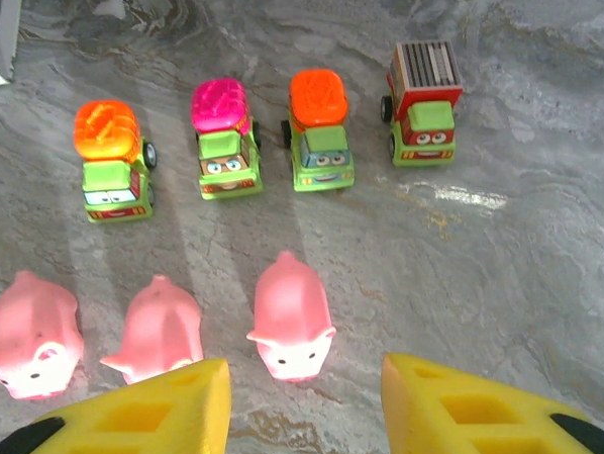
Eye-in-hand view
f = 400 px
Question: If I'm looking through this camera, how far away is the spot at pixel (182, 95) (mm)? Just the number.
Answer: 221

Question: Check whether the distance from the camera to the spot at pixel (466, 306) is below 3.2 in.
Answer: no

